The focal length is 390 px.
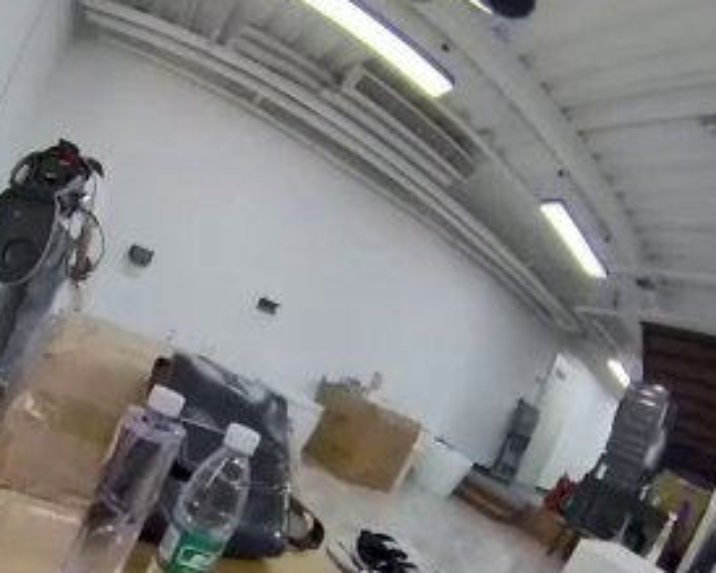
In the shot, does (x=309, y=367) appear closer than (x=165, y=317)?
No

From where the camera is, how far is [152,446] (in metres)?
0.28

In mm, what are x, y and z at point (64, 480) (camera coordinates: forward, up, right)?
(378, -249, -380)

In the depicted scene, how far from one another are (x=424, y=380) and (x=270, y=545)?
3.66 metres

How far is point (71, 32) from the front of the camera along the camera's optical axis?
214.1cm

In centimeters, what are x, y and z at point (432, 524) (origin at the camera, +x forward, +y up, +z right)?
(264.8, -166.3, 64.3)

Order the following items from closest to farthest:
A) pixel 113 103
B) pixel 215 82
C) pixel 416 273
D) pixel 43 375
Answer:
1. pixel 43 375
2. pixel 113 103
3. pixel 215 82
4. pixel 416 273

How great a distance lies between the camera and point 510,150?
3.15 m

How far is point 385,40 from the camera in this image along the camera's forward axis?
2.10m

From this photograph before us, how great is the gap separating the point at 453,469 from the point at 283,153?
3238 mm

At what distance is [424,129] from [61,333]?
9.518ft

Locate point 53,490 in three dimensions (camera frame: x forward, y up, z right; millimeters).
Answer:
(358, -257, -385)

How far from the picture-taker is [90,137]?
2305 millimetres

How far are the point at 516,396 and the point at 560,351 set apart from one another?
101.3 centimetres

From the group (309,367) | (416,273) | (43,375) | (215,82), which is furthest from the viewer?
(416,273)

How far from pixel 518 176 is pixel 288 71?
1.93 m

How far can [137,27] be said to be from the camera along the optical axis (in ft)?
7.27

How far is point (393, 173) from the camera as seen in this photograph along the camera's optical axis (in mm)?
3309

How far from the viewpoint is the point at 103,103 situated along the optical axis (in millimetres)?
2360

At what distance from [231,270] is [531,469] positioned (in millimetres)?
4979

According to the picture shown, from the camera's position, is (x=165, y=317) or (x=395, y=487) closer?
(x=165, y=317)

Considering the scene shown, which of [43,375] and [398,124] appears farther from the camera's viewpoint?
[398,124]

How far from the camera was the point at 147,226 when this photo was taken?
2.52 meters
